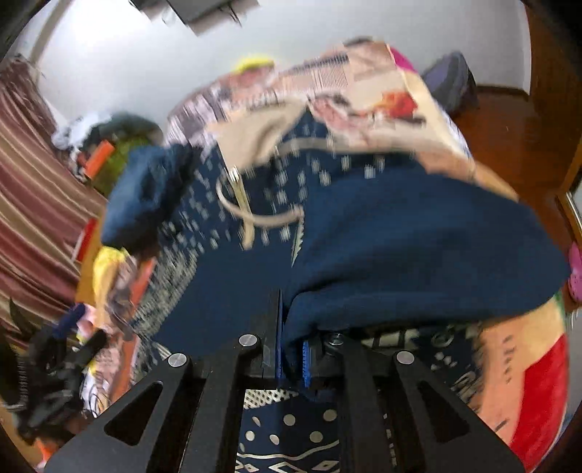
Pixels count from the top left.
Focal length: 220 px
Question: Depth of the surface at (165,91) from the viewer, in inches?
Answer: 44.2

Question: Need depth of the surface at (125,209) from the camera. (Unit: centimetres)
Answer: 33.8

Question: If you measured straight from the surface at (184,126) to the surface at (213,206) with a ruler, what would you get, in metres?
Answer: 0.415

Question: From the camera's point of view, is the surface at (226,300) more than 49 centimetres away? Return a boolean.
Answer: false

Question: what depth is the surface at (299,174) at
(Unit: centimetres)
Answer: 22.6

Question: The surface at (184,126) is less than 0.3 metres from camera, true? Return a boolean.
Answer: false

